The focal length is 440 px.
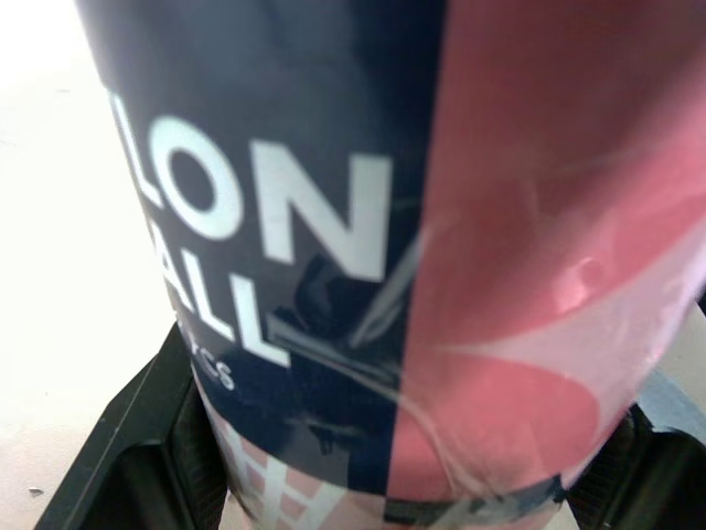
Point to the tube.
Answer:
(442, 277)

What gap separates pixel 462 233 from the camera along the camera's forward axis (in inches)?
1.54

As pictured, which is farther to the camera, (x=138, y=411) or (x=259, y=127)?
(x=138, y=411)

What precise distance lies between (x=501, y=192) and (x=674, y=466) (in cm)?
5.1

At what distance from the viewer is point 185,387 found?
2.52 inches

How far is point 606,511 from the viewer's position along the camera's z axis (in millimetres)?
66

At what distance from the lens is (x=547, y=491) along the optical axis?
0.204 feet

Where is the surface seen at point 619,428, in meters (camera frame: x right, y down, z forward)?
(0.038, 0.024, 0.062)

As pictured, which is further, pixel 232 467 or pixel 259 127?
pixel 232 467

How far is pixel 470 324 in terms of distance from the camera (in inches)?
1.76

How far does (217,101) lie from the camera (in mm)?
38

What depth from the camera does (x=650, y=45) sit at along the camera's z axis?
33 millimetres

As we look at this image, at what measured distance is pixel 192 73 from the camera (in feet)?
0.124

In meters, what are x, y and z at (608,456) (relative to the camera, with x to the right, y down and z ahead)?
(0.038, 0.029, 0.064)

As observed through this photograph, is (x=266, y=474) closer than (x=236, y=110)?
No
